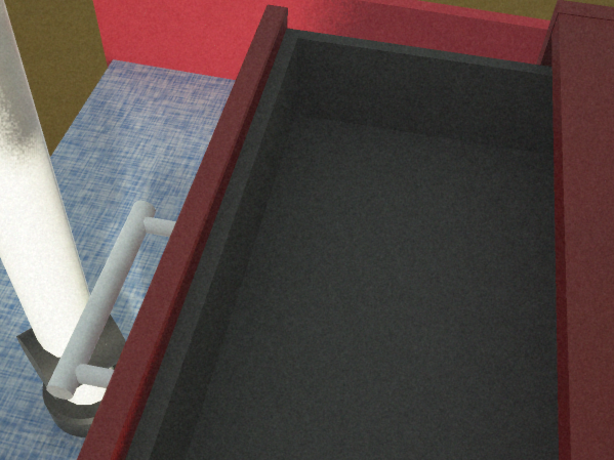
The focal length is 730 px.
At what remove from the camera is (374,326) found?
0.358 m

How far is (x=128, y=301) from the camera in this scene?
0.796 metres

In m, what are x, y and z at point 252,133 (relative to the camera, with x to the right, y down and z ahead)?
(-0.027, -0.047, 0.364)

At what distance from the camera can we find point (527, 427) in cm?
32.5

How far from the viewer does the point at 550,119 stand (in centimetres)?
42.4

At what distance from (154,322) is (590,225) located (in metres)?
0.177

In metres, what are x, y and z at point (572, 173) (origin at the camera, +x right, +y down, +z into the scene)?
(0.113, -0.024, 0.314)

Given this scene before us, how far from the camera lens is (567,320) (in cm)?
26.4

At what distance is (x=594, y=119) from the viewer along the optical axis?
338 mm

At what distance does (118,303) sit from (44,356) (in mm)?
191

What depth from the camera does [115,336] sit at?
631 millimetres

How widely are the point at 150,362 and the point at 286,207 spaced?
6.38 inches

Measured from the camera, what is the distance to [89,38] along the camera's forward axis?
2.264 metres

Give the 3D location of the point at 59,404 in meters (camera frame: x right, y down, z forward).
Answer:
(-0.229, 0.162, 0.676)

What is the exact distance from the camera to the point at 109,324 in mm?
629
